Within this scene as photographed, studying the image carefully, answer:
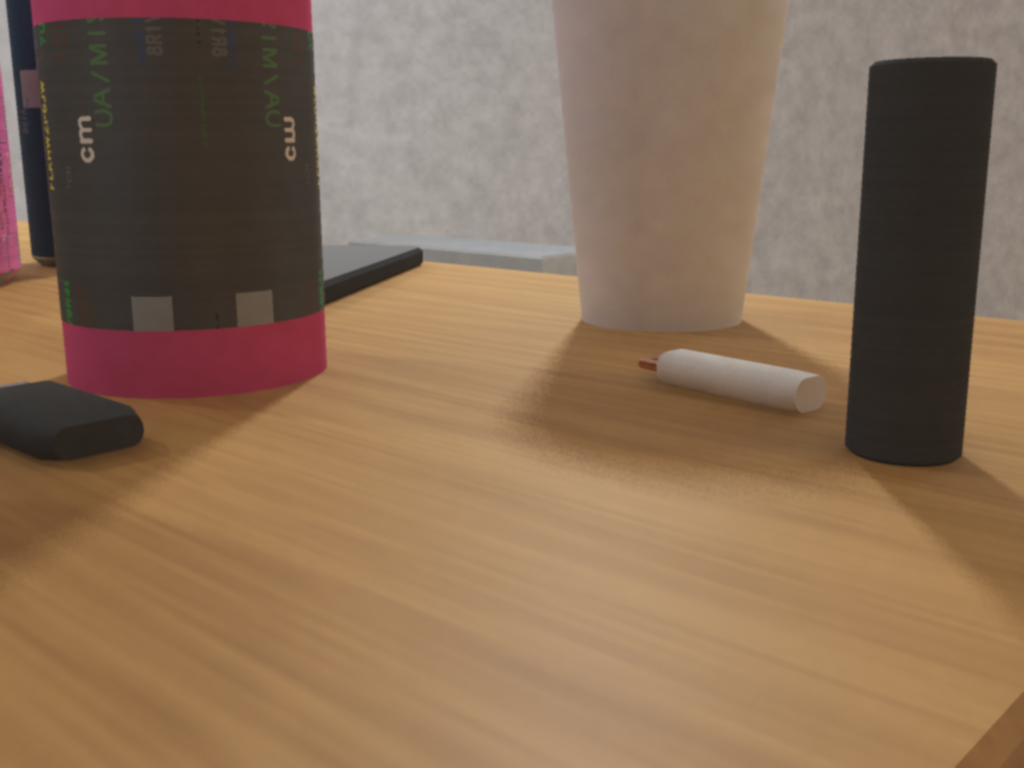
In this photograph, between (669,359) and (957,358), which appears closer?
(957,358)

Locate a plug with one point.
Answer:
(739, 379)

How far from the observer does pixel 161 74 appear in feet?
0.720

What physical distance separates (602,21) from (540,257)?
4.052 feet

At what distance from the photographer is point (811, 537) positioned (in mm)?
150

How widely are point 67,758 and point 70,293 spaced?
0.162 m

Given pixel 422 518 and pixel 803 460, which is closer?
pixel 422 518

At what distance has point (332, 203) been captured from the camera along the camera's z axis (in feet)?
9.413

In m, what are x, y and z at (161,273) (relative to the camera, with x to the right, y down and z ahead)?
(-0.075, -0.024, 0.228)

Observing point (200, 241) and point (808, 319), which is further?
point (808, 319)

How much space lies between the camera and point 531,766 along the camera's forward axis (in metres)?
0.095

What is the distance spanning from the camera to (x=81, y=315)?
0.774 feet

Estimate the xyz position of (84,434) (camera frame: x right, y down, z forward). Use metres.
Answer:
(-0.075, 0.009, 0.187)

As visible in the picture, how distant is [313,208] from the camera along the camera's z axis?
251 millimetres

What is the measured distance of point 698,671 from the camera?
112 mm

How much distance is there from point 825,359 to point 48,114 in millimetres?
192

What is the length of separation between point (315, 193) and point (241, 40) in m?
0.040

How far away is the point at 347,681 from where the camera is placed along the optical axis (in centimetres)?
11.0
